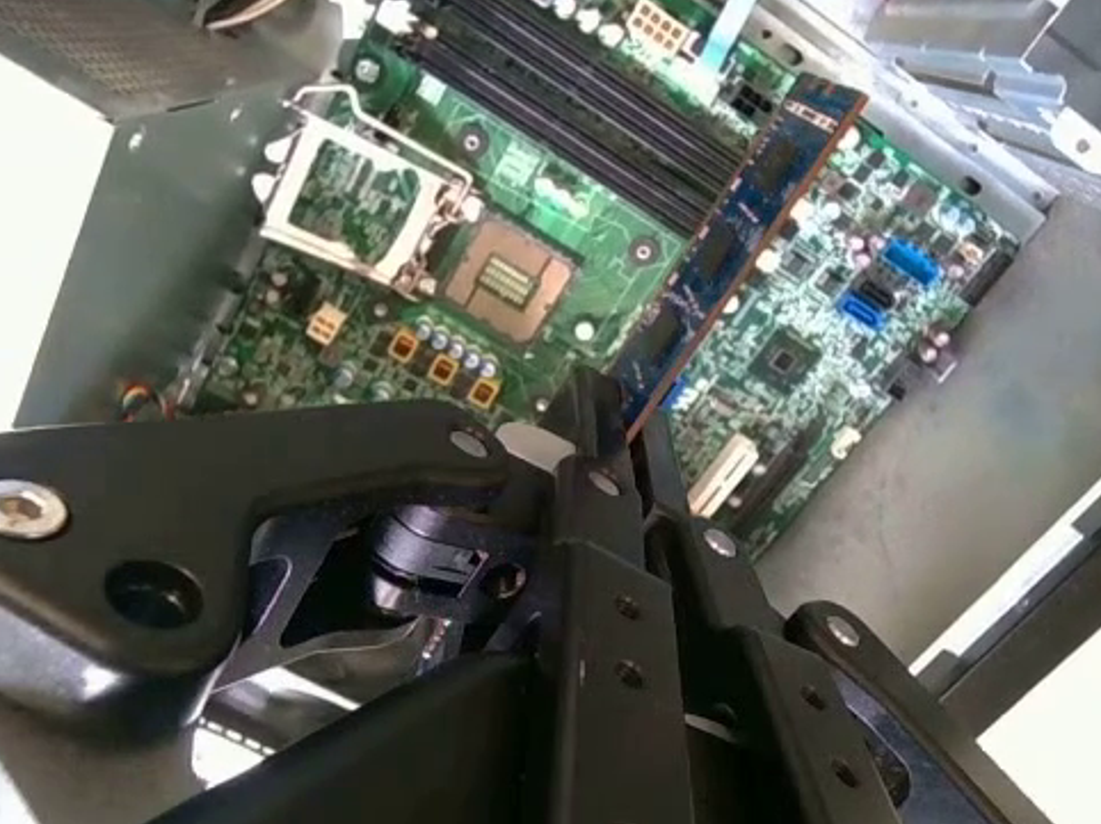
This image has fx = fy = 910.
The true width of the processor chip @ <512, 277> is 3.9 centimeters.
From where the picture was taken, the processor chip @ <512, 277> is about 35.1 centimeters away.
